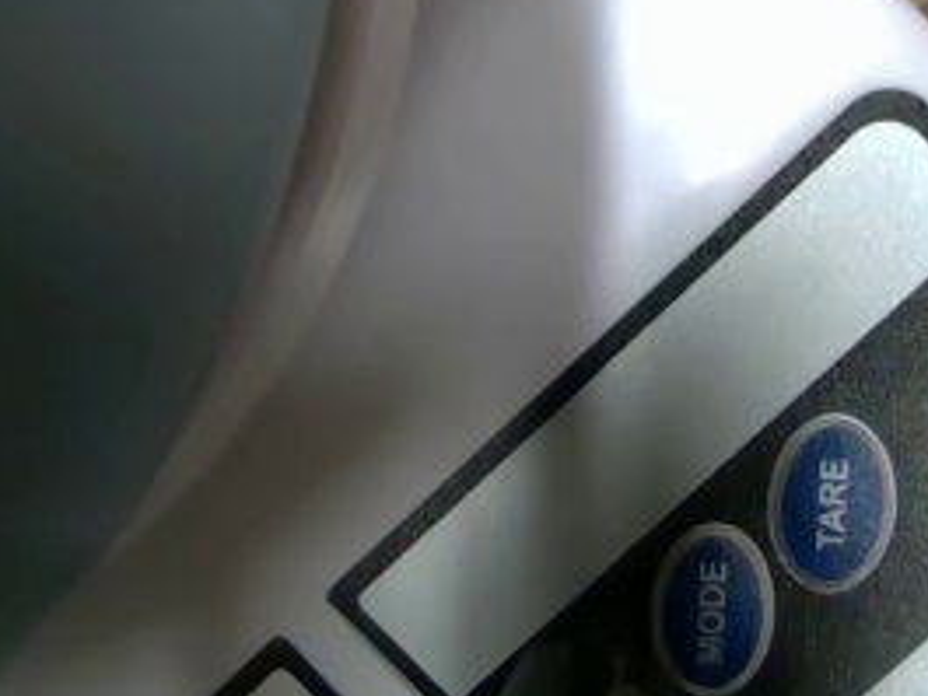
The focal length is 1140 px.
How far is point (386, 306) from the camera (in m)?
0.100
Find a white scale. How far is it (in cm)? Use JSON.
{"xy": [660, 229], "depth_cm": 9.9}
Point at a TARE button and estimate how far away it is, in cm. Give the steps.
Pixel: (831, 515)
Opposite edges: (833, 414), (833, 592)
Apparent size = 592 - 414 = 178 px
Real size: about 1.6 cm
Depth = focal length * real size / apparent size = 1140 * 1.6 / 178 = 10.2 cm
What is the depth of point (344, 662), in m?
0.103
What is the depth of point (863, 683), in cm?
10.1
